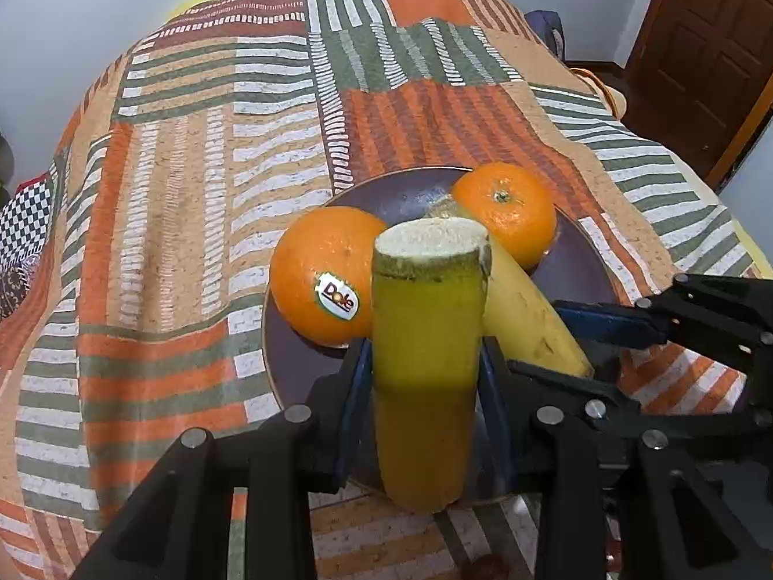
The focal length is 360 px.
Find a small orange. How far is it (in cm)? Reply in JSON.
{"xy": [320, 263], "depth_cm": 14.1}
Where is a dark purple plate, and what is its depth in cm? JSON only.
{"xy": [571, 271], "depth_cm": 20.1}
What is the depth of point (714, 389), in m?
0.169
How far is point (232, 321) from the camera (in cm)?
17.3
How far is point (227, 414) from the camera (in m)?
0.150
